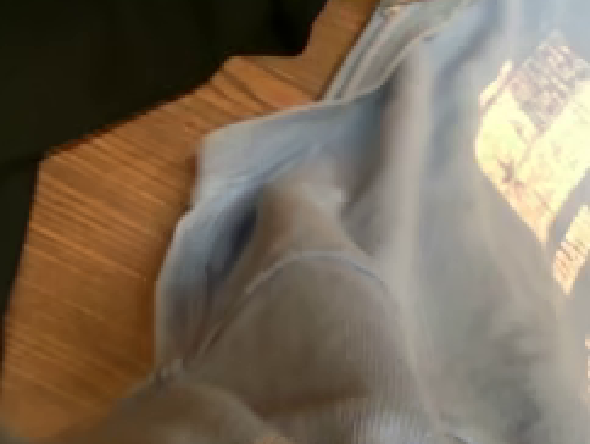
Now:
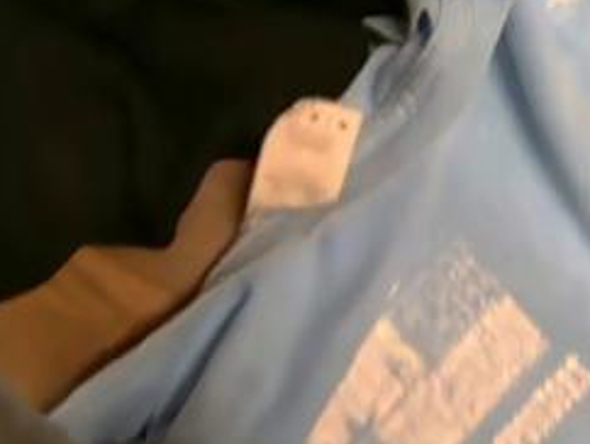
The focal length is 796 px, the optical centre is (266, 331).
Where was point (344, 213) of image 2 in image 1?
[465, 7]
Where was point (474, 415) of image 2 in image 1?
[577, 172]
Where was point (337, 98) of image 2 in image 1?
out of view
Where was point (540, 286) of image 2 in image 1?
out of view
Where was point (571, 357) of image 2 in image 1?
out of view
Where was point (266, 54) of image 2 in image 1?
out of view
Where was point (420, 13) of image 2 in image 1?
out of view
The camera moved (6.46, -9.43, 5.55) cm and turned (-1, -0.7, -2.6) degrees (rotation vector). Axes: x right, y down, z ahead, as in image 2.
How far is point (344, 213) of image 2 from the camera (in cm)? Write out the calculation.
Same point in image 1: (465, 7)
Lens distortion: small
Without the rotation = (465, 7) rotated by (1, 0.7, 2.6) degrees = (492, -1)
Parallax in y = -1 - 213 = -214 px
Pixels from centre = -1 - 331 = -332 px
Depth = (focal length * move down - pixels from centre * move ahead) / parallax = (796 * (-9.43) - (-332) * 5.55) / (-214) = (-7506.28 - (-1842.6)) / (-214) = -5663.68 / (-214) = 26.5 cm
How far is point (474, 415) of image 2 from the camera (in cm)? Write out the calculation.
Same point in image 1: (577, 172)
Lens distortion: small
Without the rotation = (577, 172) rotated by (1, 0.7, 2.6) degrees = (597, 171)
Parallax in y = 171 - 415 = -244 px
Pixels from centre = 171 - 331 = -160 px
Depth = (focal length * move down - pixels from centre * move ahead) / parallax = (796 * (-9.43) - (-160) * 5.55) / (-244) = (-7506.28 - (-888)) / (-244) = -6618.28 / (-244) = 27.1 cm
